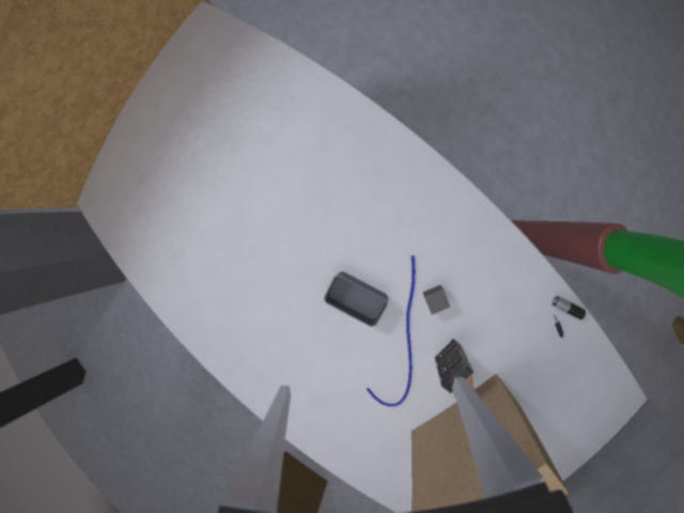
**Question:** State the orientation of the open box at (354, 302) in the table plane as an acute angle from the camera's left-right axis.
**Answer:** 27 deg

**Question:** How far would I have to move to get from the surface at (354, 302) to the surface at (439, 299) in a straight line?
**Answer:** 0.14 metres

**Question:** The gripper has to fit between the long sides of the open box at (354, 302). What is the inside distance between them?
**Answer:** 0.05 metres

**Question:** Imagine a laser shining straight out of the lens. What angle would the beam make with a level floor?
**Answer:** 78 deg

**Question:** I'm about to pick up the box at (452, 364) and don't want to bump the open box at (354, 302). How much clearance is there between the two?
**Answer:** 0.12 metres

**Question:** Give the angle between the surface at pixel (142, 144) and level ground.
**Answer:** 0 deg

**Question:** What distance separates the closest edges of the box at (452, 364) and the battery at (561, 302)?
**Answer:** 0.17 metres

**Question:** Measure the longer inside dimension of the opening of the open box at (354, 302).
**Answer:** 0.09 metres

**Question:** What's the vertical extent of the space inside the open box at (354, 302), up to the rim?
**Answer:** 0.03 metres

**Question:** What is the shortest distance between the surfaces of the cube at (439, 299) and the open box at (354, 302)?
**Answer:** 0.06 metres

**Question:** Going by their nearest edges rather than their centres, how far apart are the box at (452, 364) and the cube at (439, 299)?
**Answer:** 0.06 metres

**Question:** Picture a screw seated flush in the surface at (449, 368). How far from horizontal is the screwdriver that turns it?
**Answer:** 0 deg

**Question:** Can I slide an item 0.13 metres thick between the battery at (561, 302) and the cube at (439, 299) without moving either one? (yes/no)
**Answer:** yes

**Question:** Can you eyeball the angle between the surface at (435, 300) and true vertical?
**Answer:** 90 deg

